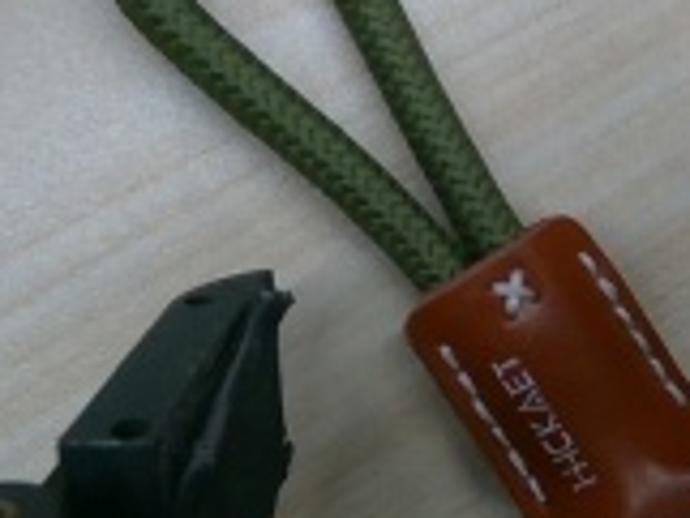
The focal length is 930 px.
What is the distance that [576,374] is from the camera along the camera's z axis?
10.1 cm

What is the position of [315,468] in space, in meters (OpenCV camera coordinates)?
(-0.003, 0.025, 0.112)

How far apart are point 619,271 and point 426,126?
31mm

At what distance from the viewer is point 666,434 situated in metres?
0.10

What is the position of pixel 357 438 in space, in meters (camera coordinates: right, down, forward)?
(0.002, 0.022, 0.112)

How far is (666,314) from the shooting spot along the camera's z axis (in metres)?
0.11

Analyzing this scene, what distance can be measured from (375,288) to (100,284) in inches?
1.25

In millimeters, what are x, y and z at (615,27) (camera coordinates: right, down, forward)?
(34, -29, 113)

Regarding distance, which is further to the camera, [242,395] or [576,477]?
[576,477]

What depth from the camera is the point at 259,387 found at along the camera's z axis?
8.7 centimetres

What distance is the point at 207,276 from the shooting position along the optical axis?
11.2cm

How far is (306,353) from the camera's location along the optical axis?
0.11 m

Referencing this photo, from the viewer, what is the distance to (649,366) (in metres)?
0.10

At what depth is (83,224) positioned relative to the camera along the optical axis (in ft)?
0.37

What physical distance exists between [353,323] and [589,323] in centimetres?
2.8

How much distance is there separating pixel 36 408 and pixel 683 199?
0.08 m

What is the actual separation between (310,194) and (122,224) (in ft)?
0.07

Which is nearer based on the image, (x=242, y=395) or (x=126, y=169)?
(x=242, y=395)

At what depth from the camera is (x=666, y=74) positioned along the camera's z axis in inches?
4.44

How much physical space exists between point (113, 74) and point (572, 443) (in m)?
0.07
